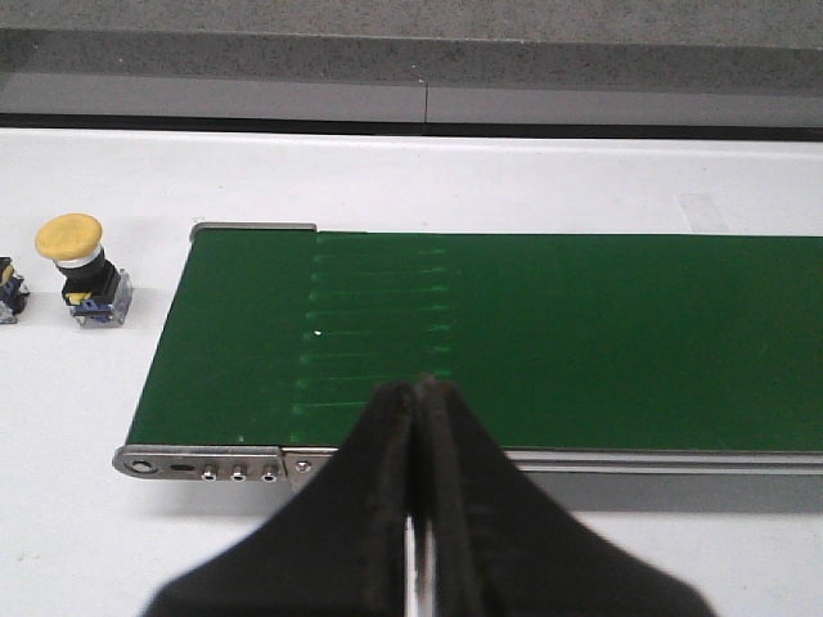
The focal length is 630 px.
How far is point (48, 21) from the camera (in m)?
0.517
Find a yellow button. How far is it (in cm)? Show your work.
Pixel: (70, 237)
Opposite edges: (36, 237), (100, 237)
Apparent size = 100 − 36 = 64 px
True size ≈ 3.8 cm
Depth = focal length × true size ÷ apparent size = 630 × 3.8 ÷ 64 = 37.4 cm
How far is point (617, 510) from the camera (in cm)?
35.7
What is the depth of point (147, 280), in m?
0.465
